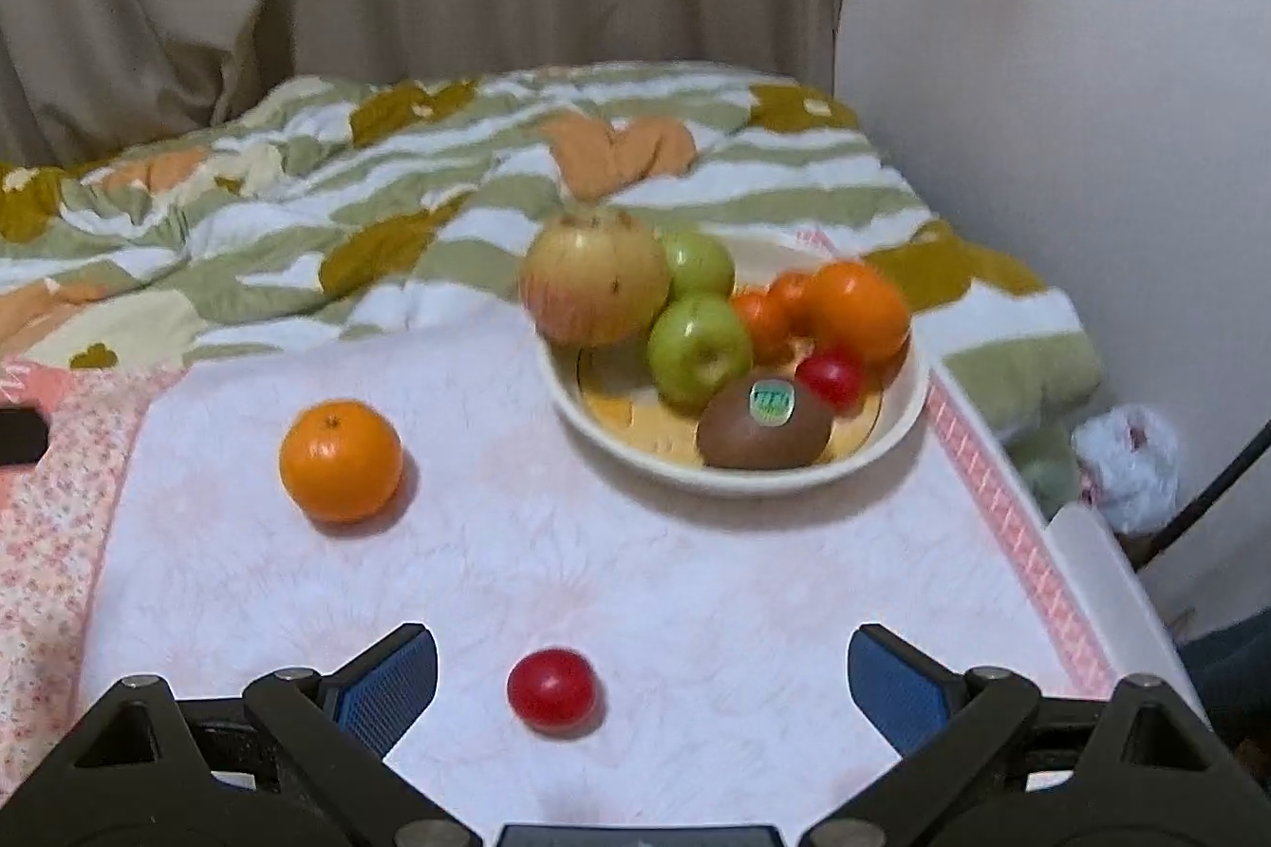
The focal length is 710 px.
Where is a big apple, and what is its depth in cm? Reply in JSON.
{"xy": [594, 282], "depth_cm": 31.6}
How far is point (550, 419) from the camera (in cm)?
36.6
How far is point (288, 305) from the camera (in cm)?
73.0
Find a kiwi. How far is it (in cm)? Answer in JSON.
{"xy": [765, 423], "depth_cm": 30.0}
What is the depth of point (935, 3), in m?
0.892
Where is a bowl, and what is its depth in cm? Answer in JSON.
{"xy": [898, 432], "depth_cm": 31.2}
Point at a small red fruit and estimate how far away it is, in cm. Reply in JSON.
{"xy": [553, 688], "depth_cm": 24.7}
